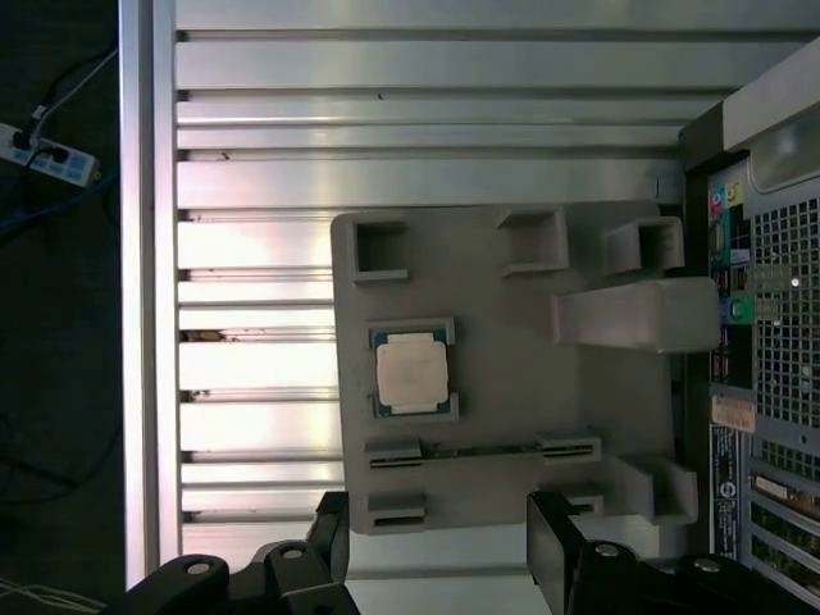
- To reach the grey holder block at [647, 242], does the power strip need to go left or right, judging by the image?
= right
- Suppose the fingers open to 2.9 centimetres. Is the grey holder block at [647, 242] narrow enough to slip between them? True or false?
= False
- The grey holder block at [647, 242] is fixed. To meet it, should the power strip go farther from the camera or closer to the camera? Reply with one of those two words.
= closer
